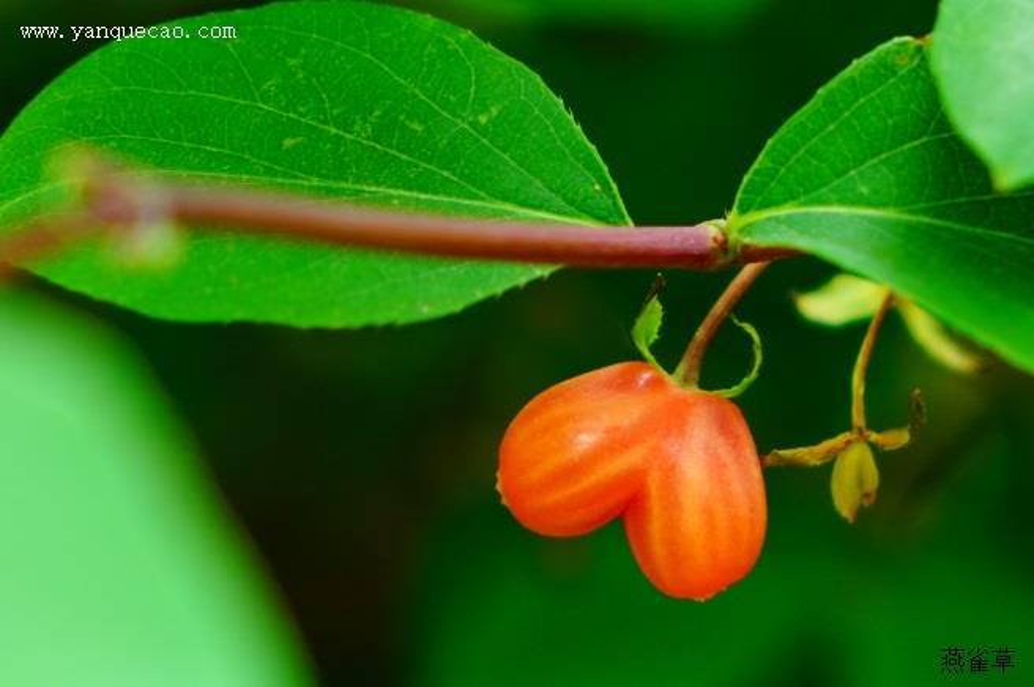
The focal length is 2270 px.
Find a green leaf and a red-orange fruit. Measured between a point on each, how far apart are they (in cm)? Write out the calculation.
Green leaf: at (650, 323), depth ≈ 14.3 cm
Red-orange fruit: at (640, 473), depth ≈ 13.9 cm
Offset in the image plane ≈ 0.9 cm
Depth offset = 14.3 - 13.9 = 0.4 cm
Distance = √(offset in the image plane² + depth offset²) = √(0.9² + 0.4²) = 1.0 cm
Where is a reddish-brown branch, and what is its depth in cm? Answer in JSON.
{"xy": [714, 323], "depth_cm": 14.3}
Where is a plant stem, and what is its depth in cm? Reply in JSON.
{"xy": [864, 364], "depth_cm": 14.9}
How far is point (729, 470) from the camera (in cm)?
13.8
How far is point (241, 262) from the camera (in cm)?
13.9
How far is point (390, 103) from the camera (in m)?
0.15
